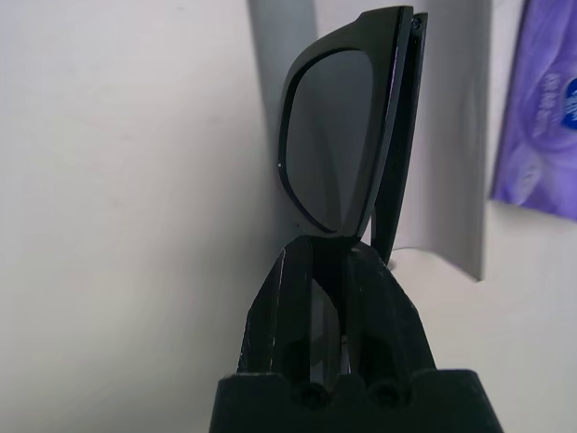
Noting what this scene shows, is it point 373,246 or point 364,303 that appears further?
point 373,246

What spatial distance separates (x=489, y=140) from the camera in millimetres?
221

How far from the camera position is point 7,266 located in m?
0.153

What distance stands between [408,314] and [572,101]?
0.554ft

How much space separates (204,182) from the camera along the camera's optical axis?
172 mm

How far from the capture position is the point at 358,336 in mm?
82

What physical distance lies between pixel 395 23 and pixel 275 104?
0.310 feet

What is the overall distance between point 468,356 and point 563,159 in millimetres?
155

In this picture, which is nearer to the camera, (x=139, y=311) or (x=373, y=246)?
(x=373, y=246)

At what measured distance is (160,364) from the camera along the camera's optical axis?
18.9cm

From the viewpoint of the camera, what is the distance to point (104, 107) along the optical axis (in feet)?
0.493

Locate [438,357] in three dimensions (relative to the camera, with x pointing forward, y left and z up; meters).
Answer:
(0.257, -0.106, -0.099)

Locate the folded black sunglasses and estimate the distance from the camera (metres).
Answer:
(342, 134), 0.109 metres

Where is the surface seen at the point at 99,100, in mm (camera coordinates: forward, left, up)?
(149, 78, 48)

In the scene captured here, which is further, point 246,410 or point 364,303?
point 364,303

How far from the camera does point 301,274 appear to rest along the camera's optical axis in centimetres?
10.1

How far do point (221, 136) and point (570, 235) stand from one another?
266 millimetres

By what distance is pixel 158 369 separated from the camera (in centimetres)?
18.9
